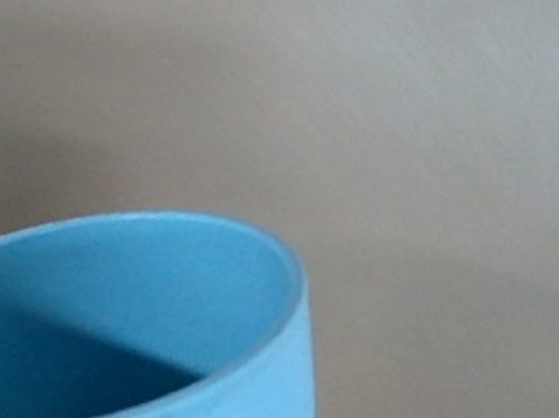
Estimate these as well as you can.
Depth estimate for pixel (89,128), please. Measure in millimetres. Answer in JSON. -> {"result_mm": 270}
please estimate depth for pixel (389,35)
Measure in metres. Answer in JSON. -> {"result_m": 0.272}
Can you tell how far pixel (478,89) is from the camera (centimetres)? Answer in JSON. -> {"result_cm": 27.9}
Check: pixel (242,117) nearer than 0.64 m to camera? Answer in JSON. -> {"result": true}
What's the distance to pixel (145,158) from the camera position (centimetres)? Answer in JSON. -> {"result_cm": 27.4}
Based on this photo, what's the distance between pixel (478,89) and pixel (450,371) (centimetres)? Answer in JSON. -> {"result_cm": 9.7}
